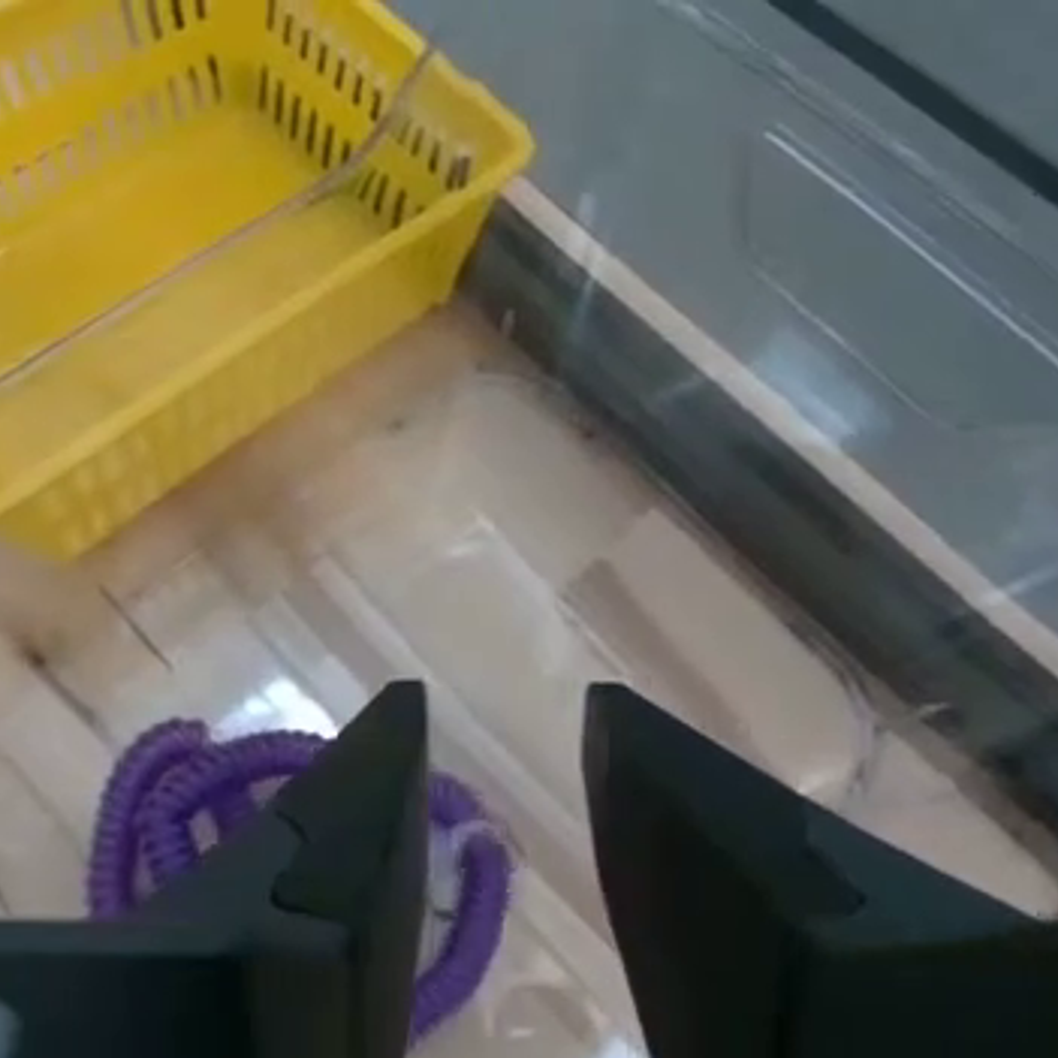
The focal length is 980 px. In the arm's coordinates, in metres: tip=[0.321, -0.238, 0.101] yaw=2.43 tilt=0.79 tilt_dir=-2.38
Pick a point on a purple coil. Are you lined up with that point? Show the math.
Purple coil: pixel (200, 791)
Where the gripper would land, going straight down: (414, 851)
Offset right in the image ~ -0.046 m
Offset up in the image ~ 0.012 m
Image right, in the arm's axes = (cos(yaw), sin(yaw)) = (cos(2.43), sin(2.43)) = (-0.757, 0.653)
Image up, in the arm's axes = (-sin(yaw), cos(yaw)) = (-0.653, -0.757)
Move = offset right * image right + offset up * image up = -0.046 * (-0.757, 0.653) + 0.012 * (-0.653, -0.757) = (0.027, -0.039) m
New position = tip + move = (0.321, -0.238) + (0.027, -0.039) = (0.348, -0.277) m
Length of the move = sqrt(0.027**2 + (-0.039)**2) = 0.047 m
Lined up (within 0.02 m)? 0.047 >= 0.02, so no
